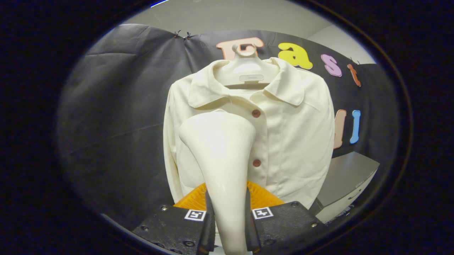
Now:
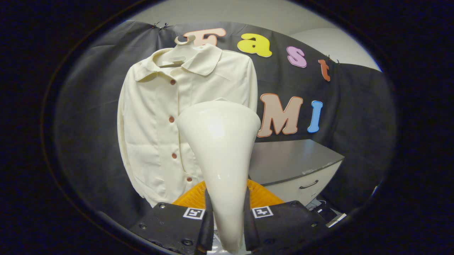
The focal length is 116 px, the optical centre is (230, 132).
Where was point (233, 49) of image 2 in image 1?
hidden
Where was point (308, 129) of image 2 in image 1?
[350, 141]
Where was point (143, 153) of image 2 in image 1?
hidden
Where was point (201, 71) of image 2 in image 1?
[292, 100]
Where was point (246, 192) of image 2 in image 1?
on the gripper
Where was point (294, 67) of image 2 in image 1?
[333, 77]
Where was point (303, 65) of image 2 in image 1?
[339, 74]
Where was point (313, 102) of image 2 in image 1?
[353, 112]
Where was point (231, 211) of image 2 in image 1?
moved
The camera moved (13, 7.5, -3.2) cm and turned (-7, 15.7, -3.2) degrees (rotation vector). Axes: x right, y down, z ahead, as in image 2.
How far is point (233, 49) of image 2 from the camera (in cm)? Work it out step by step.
Match in image 1: hidden, so can't triangulate
Depth by eye: about 52.2 cm
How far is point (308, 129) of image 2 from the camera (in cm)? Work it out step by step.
Match in image 1: (350, 141)
Lens distortion: too large to triangulate
Depth by eye: about 78.7 cm
